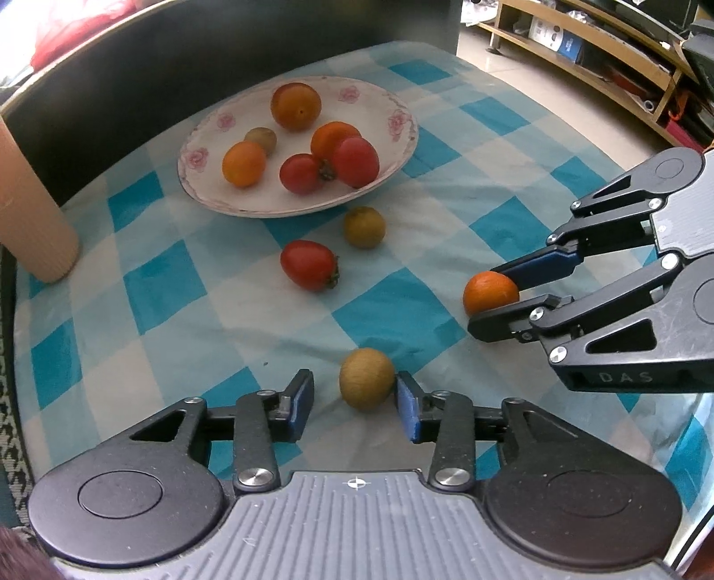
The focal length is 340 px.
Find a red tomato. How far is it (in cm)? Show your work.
Location: (308, 264)
Edge pixels: (280, 257), (338, 273)
Size in pixels = √((338 − 280)² + (273 − 257)²) = 60 px
Physical size ≈ 3.4 cm
Distance = focal length × physical size ÷ size in pixels = 340 × 3.4 ÷ 60 = 19.3 cm
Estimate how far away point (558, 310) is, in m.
0.12
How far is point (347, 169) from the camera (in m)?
0.19
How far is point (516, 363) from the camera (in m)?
0.17
